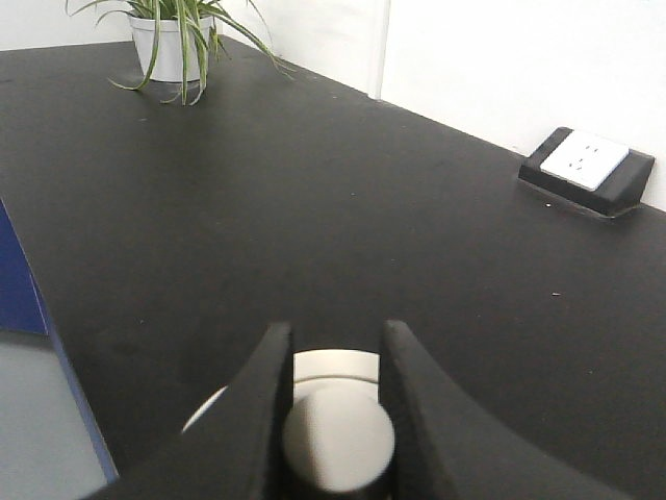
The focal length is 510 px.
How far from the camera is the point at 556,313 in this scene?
520 mm

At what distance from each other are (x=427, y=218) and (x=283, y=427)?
1.937 feet

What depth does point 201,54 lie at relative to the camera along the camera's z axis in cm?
106.6

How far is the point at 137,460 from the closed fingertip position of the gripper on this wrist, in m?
0.296

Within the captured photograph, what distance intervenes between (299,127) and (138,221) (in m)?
0.403

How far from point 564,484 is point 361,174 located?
0.729m

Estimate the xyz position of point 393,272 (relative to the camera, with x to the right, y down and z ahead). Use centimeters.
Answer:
(6.8, 4.5, 56.4)

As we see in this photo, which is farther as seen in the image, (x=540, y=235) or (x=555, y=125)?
(x=555, y=125)

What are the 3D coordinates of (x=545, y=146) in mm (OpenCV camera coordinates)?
(325, -129, 788)

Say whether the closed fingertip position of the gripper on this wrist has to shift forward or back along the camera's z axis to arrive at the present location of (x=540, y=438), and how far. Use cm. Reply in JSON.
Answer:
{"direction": "forward", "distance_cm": 26.9}

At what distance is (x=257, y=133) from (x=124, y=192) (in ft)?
0.945

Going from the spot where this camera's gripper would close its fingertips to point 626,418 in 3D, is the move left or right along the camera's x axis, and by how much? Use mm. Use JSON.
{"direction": "right", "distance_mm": 234}

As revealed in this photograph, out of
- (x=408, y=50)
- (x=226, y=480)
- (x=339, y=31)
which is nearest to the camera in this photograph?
(x=226, y=480)

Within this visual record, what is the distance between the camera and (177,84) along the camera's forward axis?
113.6 cm

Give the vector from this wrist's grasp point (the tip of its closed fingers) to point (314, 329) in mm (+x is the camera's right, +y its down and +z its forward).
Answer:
(-16, 62, 357)

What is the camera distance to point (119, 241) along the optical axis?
58.7 cm

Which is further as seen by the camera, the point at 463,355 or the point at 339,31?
the point at 339,31

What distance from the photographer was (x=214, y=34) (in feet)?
3.892

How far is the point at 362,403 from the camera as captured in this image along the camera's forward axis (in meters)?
0.102

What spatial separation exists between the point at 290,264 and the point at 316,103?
593 mm

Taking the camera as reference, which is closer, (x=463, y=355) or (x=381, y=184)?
(x=463, y=355)

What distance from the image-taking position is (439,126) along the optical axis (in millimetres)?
994

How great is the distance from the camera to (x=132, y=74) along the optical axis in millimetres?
1178

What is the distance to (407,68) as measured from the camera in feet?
3.443

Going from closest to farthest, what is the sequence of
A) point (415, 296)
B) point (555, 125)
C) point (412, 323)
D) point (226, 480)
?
point (226, 480) < point (412, 323) < point (415, 296) < point (555, 125)

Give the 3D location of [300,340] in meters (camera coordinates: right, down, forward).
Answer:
(-0.028, 0.099, 0.464)

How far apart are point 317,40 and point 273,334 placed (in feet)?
4.072
